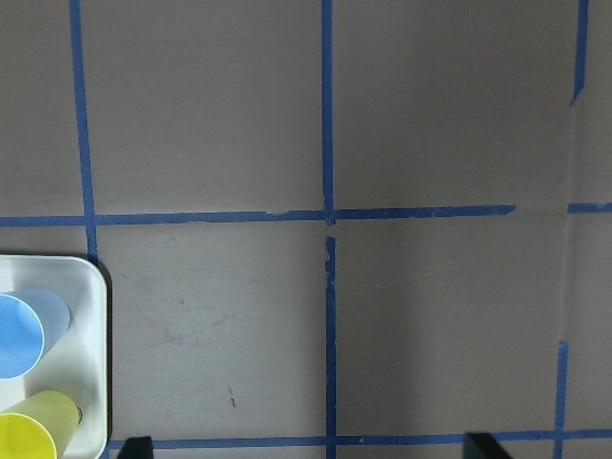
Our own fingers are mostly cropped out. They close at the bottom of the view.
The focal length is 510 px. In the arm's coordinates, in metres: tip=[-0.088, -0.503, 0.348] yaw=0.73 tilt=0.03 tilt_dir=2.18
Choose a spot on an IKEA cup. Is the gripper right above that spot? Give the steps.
IKEA cup: pixel (9, 329)
Spot straight below the gripper: (280, 290)
Gap right in the image ≈ -0.268 m
Gap up in the image ≈ -0.029 m
Image right, in the arm's axes = (cos(yaw), sin(yaw)) = (cos(0.73), sin(0.73)) = (0.745, 0.667)
Image up, in the arm's axes = (-sin(yaw), cos(yaw)) = (-0.667, 0.745)
Move = gap right × image right + gap up × image up = -0.268 × (0.745, 0.667) + (-0.029) × (-0.667, 0.745) = (-0.180, -0.200) m
New position = tip + move = (-0.088, -0.503) + (-0.180, -0.200) = (-0.268, -0.703) m
Length of the move = √((-0.180)² + (-0.200)²) = 0.269 m
Lined up (within 0.02 m)? 0.269 ≥ 0.02, so no
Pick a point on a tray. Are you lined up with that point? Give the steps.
Tray: pixel (72, 370)
Spot straight below the gripper: (280, 290)
Gap right in the image ≈ -0.218 m
Gap up in the image ≈ -0.079 m
Image right, in the arm's axes = (cos(yaw), sin(yaw)) = (cos(0.73), sin(0.73)) = (0.745, 0.667)
Image up, in the arm's axes = (-sin(yaw), cos(yaw)) = (-0.667, 0.745)
Move = gap right × image right + gap up × image up = -0.218 × (0.745, 0.667) + (-0.079) × (-0.667, 0.745) = (-0.110, -0.204) m
New position = tip + move = (-0.088, -0.503) + (-0.110, -0.204) = (-0.198, -0.707) m
Length of the move = √((-0.110)² + (-0.204)²) = 0.232 m
Lined up (within 0.02 m)? 0.232 ≥ 0.02, so no
